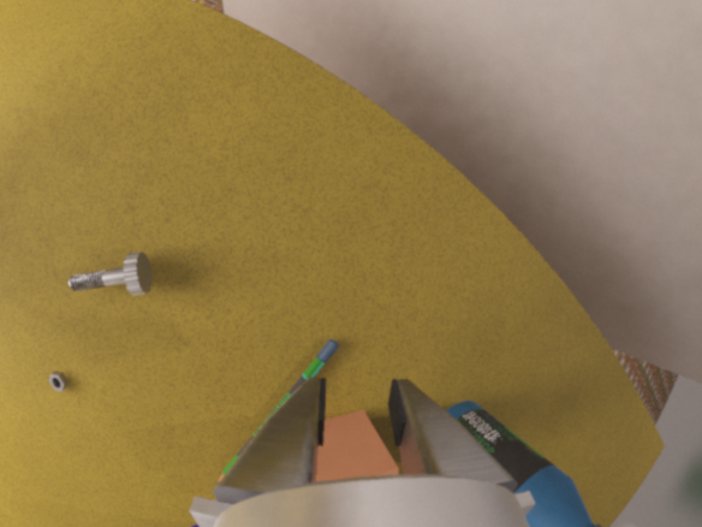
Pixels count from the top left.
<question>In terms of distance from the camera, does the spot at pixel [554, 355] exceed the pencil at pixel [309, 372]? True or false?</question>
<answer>True</answer>
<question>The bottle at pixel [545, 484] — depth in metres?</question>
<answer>Approx. 0.126 m</answer>
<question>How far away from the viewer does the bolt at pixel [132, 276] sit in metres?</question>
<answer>Approx. 0.136 m</answer>
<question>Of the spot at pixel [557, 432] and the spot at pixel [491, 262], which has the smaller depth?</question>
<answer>The spot at pixel [491, 262]</answer>
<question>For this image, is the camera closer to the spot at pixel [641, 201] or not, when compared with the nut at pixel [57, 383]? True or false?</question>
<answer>False</answer>
